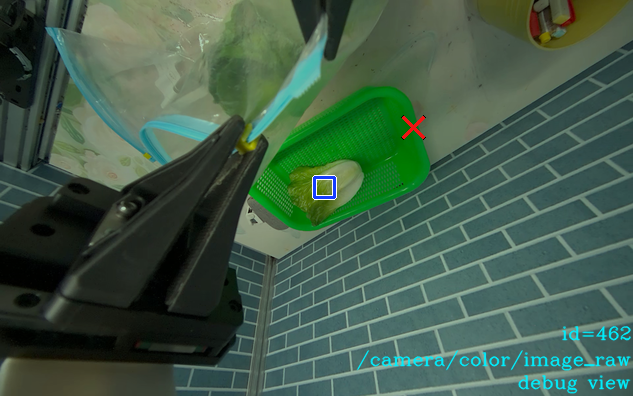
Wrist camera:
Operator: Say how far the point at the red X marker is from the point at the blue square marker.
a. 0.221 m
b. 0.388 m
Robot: a
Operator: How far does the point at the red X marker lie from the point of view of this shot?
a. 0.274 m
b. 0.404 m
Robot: b
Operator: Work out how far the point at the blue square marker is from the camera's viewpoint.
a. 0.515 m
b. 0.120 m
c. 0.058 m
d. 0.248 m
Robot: a
